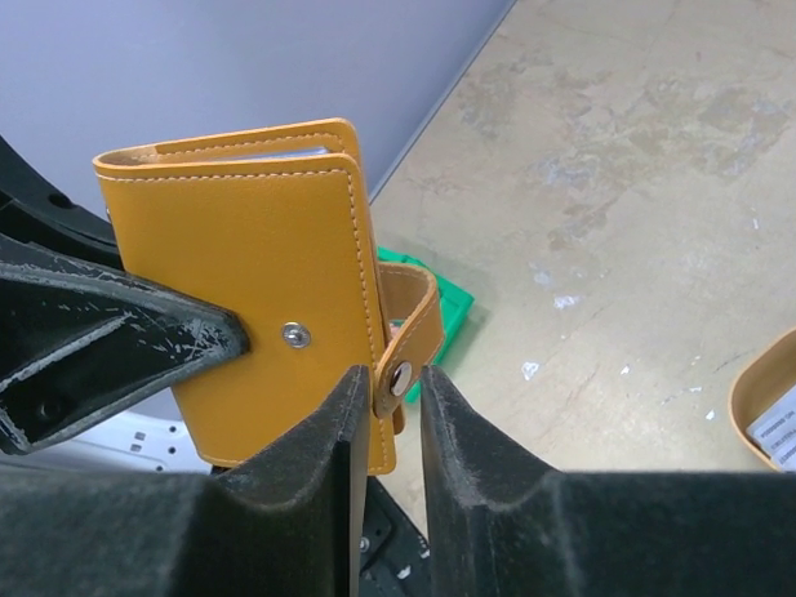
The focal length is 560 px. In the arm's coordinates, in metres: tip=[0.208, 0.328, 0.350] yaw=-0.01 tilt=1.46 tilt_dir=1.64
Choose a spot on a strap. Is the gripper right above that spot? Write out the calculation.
Strap: at (407, 283)
Where the gripper would land: (394, 375)
Offset right in the picture ≈ 0.003 m
Offset up in the picture ≈ 0.031 m
Picture right, in the arm's axes = (cos(yaw), sin(yaw)) = (cos(-0.01), sin(-0.01)) = (1.000, -0.010)
Picture up, in the arm's axes = (-sin(yaw), cos(yaw)) = (0.010, 1.000)
Move = offset right * picture right + offset up * picture up = 0.003 * (1.000, -0.010) + 0.031 * (0.010, 1.000) = (0.003, 0.031) m
Target = tip + move = (0.208, 0.328) + (0.003, 0.031) = (0.211, 0.359) m
Distance to move = sqrt(0.003^2 + 0.031^2) = 0.031 m
Lined up (within 0.02 m)? 0.031 >= 0.02, so no
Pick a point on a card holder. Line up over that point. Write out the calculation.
Card holder: at (239, 213)
Where the gripper would land: (394, 375)
Offset right in the picture ≈ -0.015 m
Offset up in the picture ≈ 0.033 m
Picture right, in the arm's axes = (cos(yaw), sin(yaw)) = (cos(-0.01), sin(-0.01)) = (1.000, -0.010)
Picture up, in the arm's axes = (-sin(yaw), cos(yaw)) = (0.010, 1.000)
Move = offset right * picture right + offset up * picture up = -0.015 * (1.000, -0.010) + 0.033 * (0.010, 1.000) = (-0.015, 0.033) m
Target = tip + move = (0.208, 0.328) + (-0.015, 0.033) = (0.193, 0.361) m
Distance to move = sqrt((-0.015)^2 + 0.033^2) = 0.036 m
Lined up to begin with (within 0.02 m)? 0.036 >= 0.02, so no
